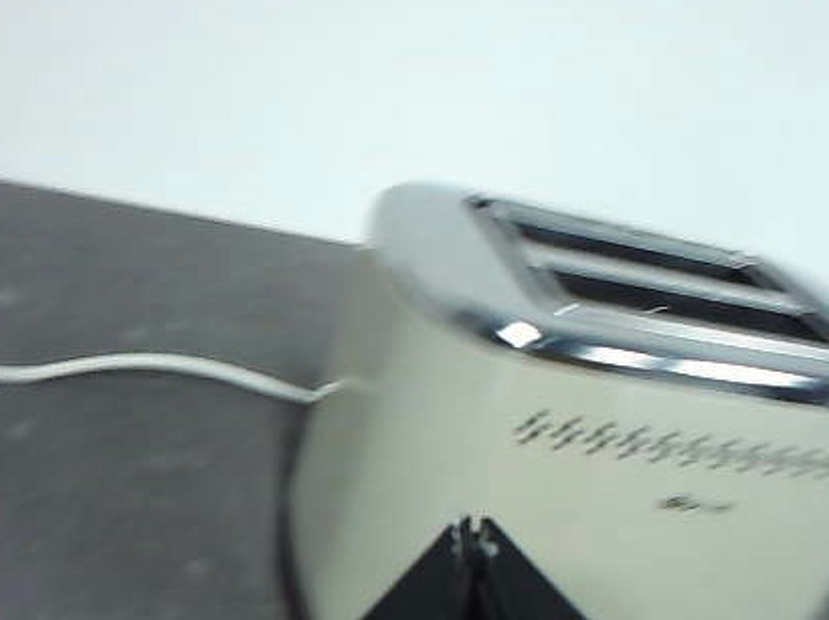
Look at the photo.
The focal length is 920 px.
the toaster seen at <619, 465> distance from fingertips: 201 millimeters
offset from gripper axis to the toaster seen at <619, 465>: right: 53 millimeters; down: 76 millimeters
